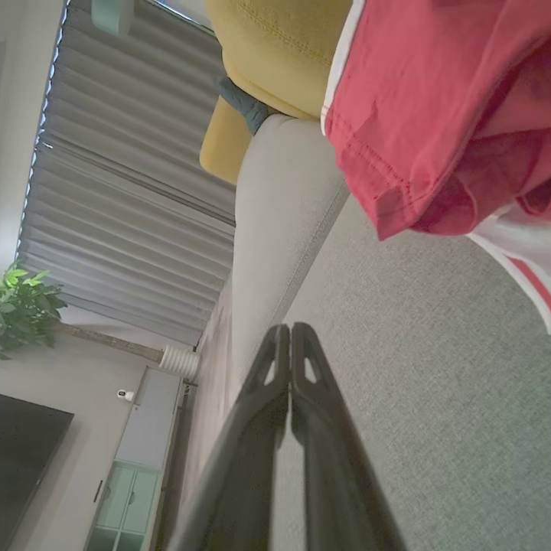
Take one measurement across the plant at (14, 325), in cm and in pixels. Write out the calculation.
True size ≈ 76.3 cm
Edges: (4, 359), (30, 277)
Apparent size = √((30 - 4)² + (359 - 277)²) = 86 px
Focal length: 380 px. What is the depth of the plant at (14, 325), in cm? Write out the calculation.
Distance from the camera = focal length · true size / apparent size = 380 · 76.3 / 86 = 337.1 cm
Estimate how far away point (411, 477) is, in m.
0.19
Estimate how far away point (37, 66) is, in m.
3.13
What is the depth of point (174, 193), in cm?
376.7
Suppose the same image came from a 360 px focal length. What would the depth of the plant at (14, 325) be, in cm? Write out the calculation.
Distance from the camera = focal length · true size / apparent size = 360 · 76.3 / 86 = 319.4 cm
